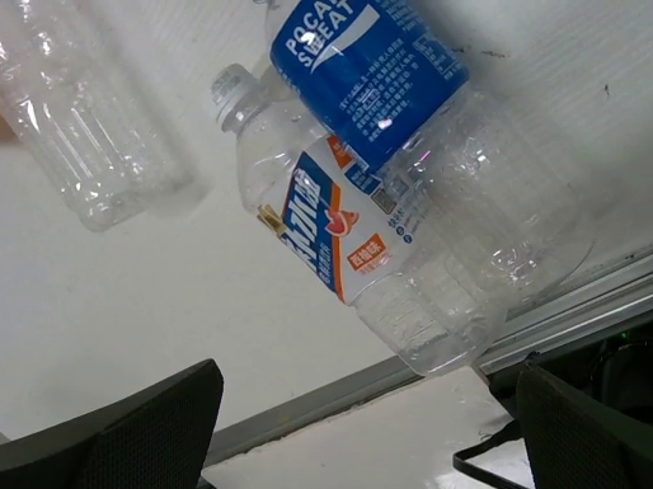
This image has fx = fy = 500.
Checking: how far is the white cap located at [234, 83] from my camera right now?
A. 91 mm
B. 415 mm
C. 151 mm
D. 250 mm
D

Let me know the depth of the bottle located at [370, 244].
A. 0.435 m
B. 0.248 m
B

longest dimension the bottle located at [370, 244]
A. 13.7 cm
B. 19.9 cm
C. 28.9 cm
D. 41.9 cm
B

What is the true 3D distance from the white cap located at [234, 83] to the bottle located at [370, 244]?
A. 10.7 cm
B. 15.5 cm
A

